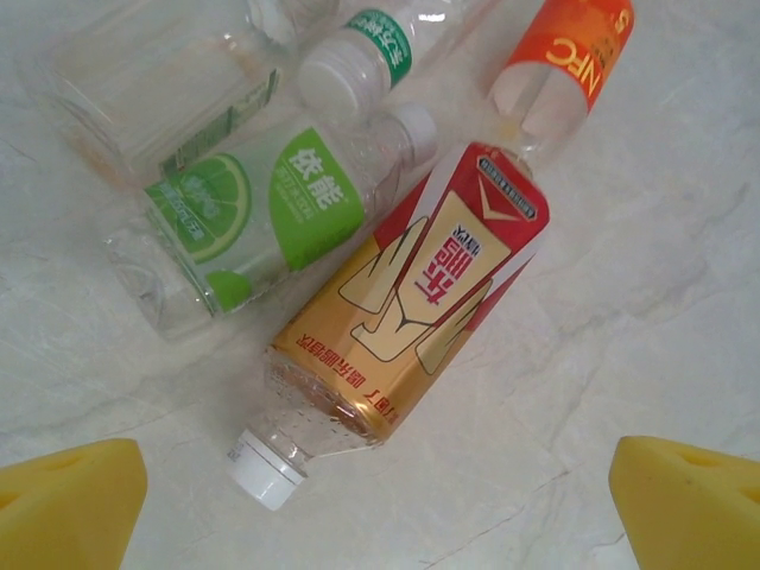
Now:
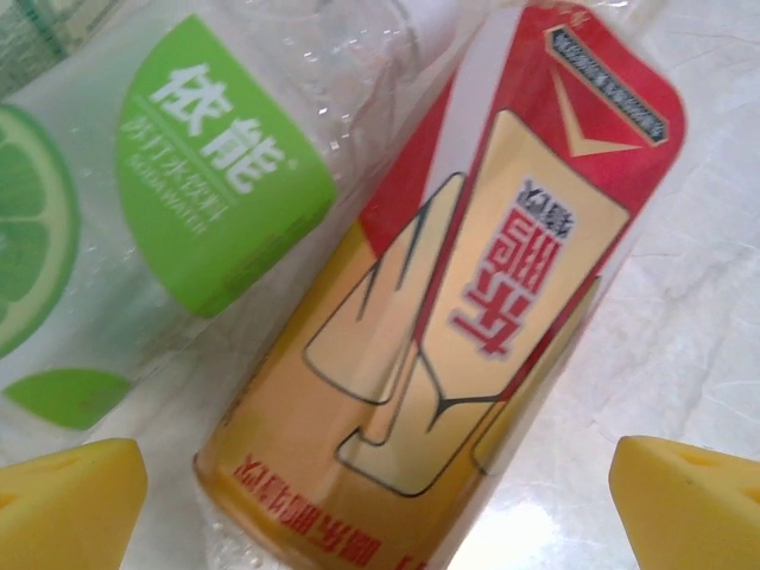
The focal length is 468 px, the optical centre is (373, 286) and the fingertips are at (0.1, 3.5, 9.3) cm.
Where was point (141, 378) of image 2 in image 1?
[255, 291]
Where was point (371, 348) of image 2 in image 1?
[373, 289]
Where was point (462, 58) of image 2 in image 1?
[436, 164]
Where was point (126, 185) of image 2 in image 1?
[272, 196]
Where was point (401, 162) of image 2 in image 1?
[398, 209]
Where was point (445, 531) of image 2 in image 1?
[398, 387]
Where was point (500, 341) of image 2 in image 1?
[436, 298]
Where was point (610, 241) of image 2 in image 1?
[499, 262]
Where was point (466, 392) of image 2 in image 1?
[416, 318]
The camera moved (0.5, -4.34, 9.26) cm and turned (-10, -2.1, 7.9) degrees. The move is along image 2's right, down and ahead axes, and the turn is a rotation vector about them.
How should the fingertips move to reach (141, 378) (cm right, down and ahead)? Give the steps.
In image 1: (255, 291)
Lens distortion: small
Without the rotation = (255, 291) rotated by (10, 2.1, -7.9) degrees = (268, 224)
Parallax in y = 224 - 378 = -154 px
Pixels from centre = 224 - 286 = -62 px
Depth = (focal length * move down - pixels from centre * move ahead) / parallax = (468 * (-4.34) - (-62) * 9.26) / (-154) = (-2031.12 - (-574.12)) / (-154) = -1457 / (-154) = 9.5 cm
Right of the camera = (x - centre x) * depth / focal length = (141 - 373) * 9.5 / 468 = -4.7 cm
Down from the camera = (y - centre y) * depth / focal length = (378 - 286) * 9.5 / 468 = 1.9 cm
Offset = (right, down, depth) - fingertips = (-4.7, 1.9, 9.5) - (0.1, 3.5, 9.3) = (-4.8, -1.6, 0.2) cm
Between the fingers? maybe
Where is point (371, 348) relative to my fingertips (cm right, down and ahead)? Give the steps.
In image 1: (373, 289)
Lens distortion: small
Without the rotation = (373, 289) rotated by (10, 2.1, -7.9) degrees = (385, 206)
Parallax in y = 206 - 348 = -142 px
Pixels from centre = 206 - 286 = -80 px
Depth = (focal length * move down - pixels from centre * move ahead) / parallax = (468 * (-4.34) - (-80) * 9.26) / (-142) = (-2031.12 - (-740.8)) / (-142) = -1290.32 / (-142) = 9.1 cm
Right of the camera = (x - centre x) * depth / focal length = (371 - 373) * 9.1 / 468 = 0.0 cm
Down from the camera = (y - centre y) * depth / focal length = (348 - 286) * 9.1 / 468 = 1.2 cm
Offset = (right, down, depth) - fingertips = (0.0, 1.2, 9.1) - (0.1, 3.5, 9.3) = (-0.1, -2.3, -0.2) cm
Between the fingers? no
